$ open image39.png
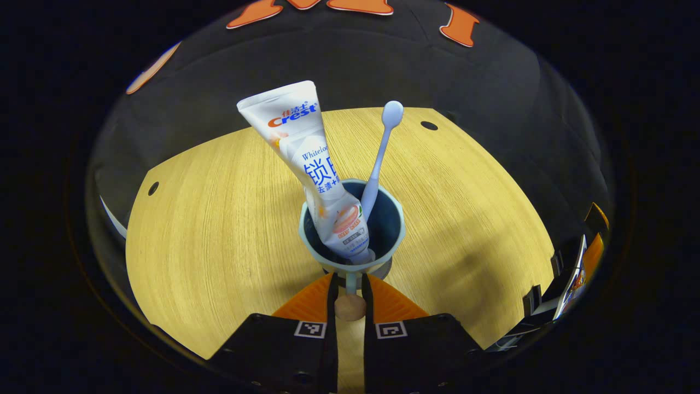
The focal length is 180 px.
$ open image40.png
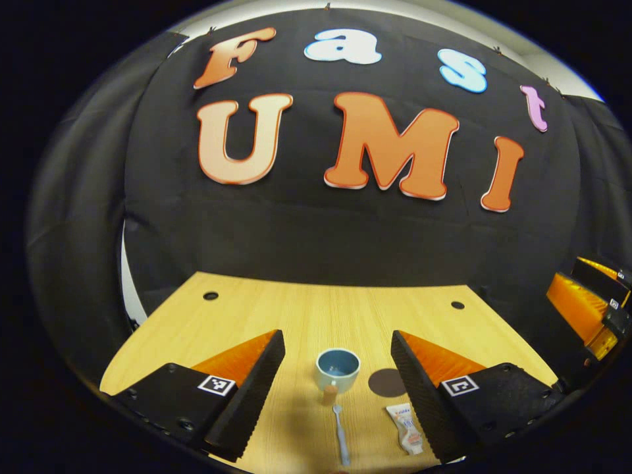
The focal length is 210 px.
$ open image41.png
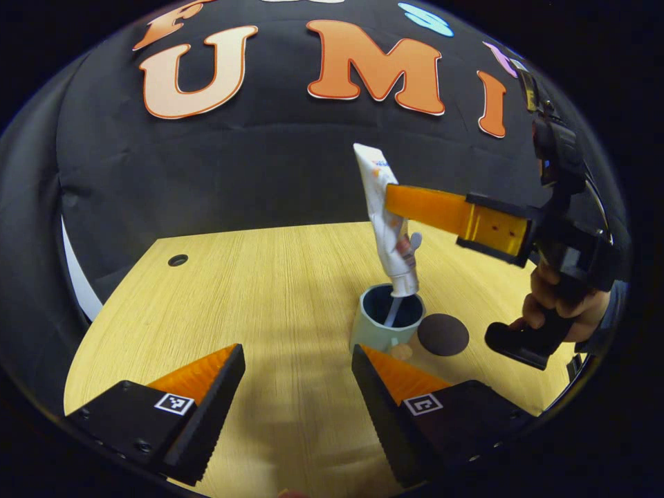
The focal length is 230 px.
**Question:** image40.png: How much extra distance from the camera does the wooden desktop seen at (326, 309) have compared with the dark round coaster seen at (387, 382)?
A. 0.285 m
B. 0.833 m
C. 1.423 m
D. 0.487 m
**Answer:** A

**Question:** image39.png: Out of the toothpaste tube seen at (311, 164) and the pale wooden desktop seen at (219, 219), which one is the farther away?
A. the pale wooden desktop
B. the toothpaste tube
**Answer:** A

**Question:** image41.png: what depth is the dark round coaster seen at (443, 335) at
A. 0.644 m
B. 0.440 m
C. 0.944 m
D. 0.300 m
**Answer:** D

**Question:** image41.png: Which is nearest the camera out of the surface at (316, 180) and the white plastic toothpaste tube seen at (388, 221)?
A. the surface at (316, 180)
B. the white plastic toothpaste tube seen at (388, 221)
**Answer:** B

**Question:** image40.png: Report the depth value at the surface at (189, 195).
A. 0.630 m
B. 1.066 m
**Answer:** A

